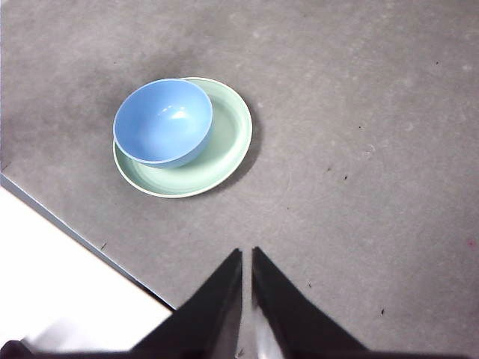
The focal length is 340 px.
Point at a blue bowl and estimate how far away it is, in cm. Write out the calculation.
Position in the image: (162, 125)
Endpoints: (114, 123), (211, 123)
Size in pixels = 211 - 114 = 97 px
Actual size ≈ 13.0 cm
Depth = focal length × actual size / size in pixels = 340 × 13.0 / 97 = 45.6 cm
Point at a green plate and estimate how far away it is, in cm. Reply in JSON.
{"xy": [188, 179], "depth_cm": 46.3}
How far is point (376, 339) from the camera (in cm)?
36.4
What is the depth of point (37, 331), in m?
0.405
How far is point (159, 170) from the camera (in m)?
0.477
